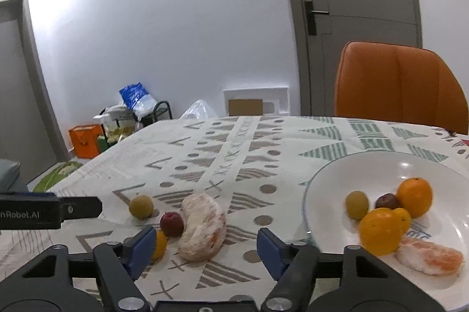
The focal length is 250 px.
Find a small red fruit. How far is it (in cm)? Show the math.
Pixel: (171, 223)
Endpoints: (171, 211), (171, 237)
Span in pixels = 237 − 211 = 26 px
True span ≈ 2.6 cm
Depth = focal length × true span ÷ span in pixels = 250 × 2.6 ÷ 26 = 25.0 cm
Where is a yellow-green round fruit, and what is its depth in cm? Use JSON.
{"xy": [140, 206], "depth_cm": 27.0}
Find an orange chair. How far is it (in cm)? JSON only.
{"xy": [398, 83], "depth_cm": 55.0}
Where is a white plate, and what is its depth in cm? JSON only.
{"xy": [401, 164], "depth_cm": 21.9}
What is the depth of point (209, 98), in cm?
181.3
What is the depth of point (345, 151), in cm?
32.1
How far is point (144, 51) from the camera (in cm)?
180.4
